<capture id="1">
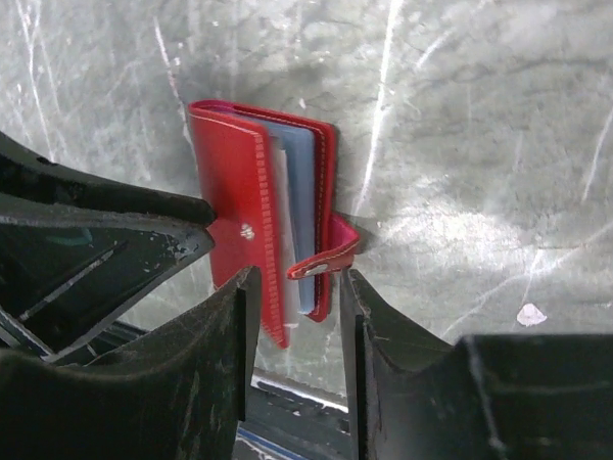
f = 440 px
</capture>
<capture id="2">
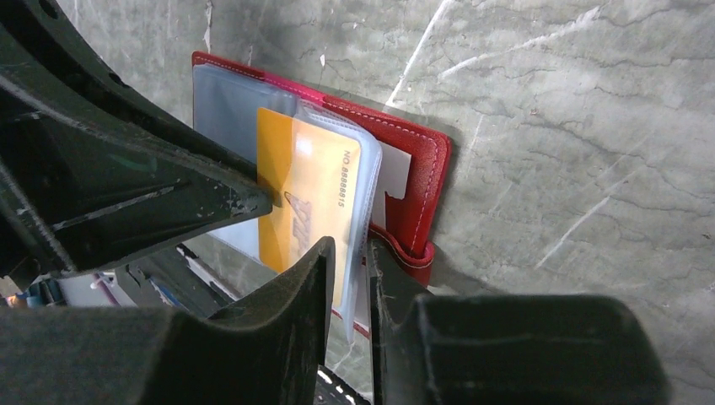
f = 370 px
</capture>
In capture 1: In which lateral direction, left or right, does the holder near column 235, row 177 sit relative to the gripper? Left.
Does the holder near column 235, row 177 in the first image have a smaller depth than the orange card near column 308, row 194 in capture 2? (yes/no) No.
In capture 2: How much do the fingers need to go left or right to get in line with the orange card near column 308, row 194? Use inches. 0.7 in to the left.
